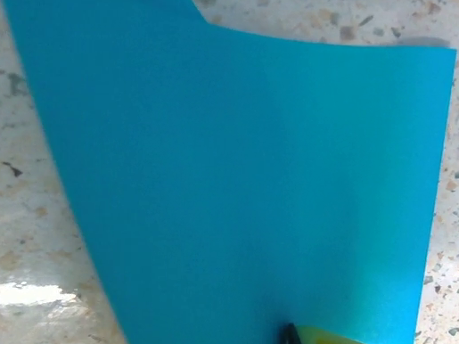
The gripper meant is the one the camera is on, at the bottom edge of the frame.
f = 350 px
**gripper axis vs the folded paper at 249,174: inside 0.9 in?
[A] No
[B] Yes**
A

